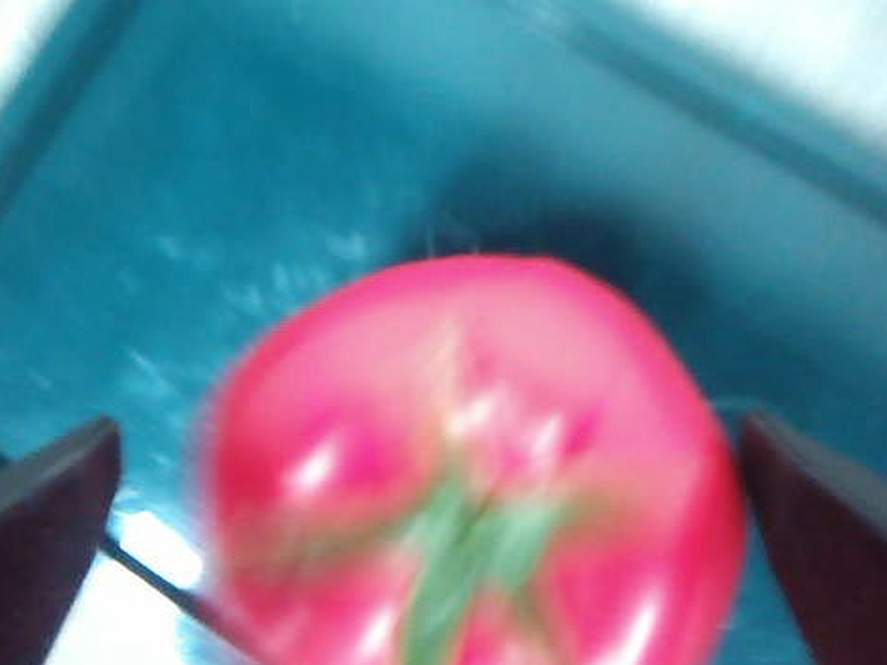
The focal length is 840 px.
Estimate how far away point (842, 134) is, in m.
0.17
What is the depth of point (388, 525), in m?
0.10
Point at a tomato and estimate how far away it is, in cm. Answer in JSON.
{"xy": [472, 485], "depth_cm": 10.1}
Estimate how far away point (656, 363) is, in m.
0.11
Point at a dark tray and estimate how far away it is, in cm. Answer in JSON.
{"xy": [309, 81], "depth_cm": 18.1}
